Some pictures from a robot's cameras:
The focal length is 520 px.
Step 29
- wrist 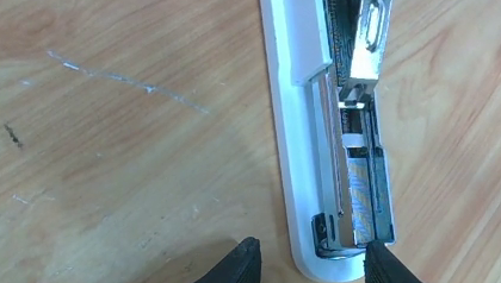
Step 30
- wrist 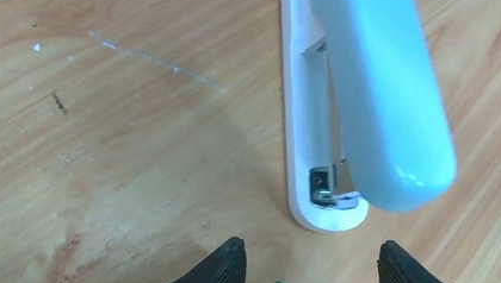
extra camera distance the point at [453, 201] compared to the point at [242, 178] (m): 0.039
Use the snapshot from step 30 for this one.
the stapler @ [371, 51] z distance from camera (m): 0.146
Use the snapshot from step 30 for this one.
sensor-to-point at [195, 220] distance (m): 0.162
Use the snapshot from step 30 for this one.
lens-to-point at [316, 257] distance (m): 0.177
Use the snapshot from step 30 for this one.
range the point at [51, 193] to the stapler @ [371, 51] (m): 0.097
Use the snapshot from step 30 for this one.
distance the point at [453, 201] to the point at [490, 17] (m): 0.103
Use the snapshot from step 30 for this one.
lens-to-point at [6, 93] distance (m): 0.150
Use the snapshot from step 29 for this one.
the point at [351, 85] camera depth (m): 0.147
